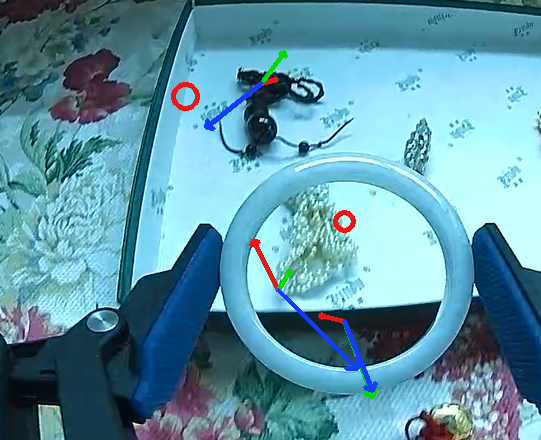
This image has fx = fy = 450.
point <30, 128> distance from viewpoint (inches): 10
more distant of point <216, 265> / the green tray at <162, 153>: green tray at <162, 153>
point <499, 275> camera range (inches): 4
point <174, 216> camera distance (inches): 9
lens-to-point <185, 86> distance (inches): 11
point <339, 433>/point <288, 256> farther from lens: point <288, 256>
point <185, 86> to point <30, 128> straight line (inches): 4
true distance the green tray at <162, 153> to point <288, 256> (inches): 3
